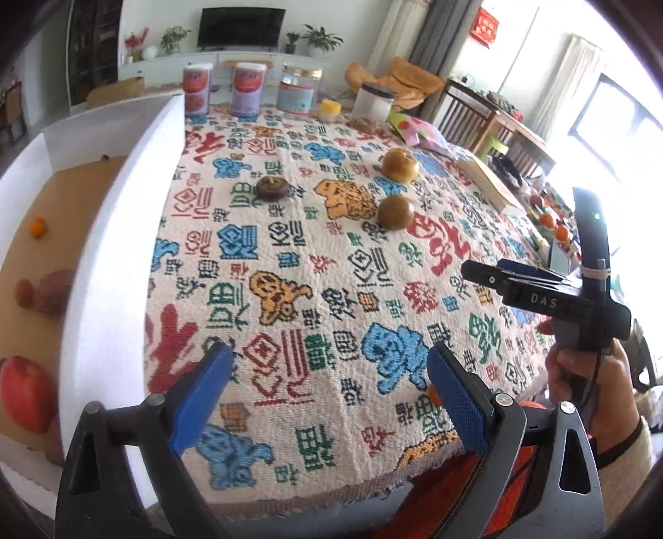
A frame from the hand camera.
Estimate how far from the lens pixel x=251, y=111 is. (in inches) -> 17.6 in
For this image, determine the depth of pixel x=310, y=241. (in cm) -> 29.1 cm
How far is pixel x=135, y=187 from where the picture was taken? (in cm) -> 16.5 cm
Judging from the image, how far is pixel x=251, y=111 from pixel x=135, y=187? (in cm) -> 39.3 cm
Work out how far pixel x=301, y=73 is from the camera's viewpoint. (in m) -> 0.408 m
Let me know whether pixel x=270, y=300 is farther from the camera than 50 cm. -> No
